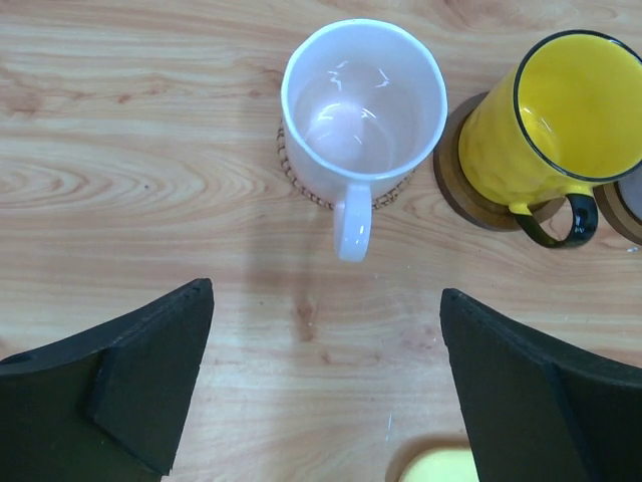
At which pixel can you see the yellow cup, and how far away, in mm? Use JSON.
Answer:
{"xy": [563, 122], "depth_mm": 276}

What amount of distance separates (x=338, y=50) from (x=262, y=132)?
9.3cm

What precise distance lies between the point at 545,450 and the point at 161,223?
26.7cm

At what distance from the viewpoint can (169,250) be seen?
0.279 metres

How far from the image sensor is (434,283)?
292 millimetres

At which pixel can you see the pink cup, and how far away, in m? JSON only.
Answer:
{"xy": [364, 95], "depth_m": 0.276}

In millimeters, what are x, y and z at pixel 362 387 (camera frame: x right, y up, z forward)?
(25, -102, 279)

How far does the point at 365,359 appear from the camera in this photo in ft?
0.924

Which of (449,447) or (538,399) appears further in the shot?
(449,447)

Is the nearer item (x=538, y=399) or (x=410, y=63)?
(x=538, y=399)

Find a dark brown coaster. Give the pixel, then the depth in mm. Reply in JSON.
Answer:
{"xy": [458, 191], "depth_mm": 289}

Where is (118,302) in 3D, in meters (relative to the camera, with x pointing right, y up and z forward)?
(-0.146, -0.041, 0.272)

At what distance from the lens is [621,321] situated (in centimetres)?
30.0

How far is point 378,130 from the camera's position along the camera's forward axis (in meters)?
0.294

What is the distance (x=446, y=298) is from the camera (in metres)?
0.141

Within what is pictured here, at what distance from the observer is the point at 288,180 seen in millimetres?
292

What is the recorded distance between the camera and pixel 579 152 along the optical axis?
0.868ft

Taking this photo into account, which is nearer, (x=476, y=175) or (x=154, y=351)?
(x=154, y=351)

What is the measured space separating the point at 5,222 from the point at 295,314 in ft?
0.701

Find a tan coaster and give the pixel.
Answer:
(298,185)

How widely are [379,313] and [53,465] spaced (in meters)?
0.235
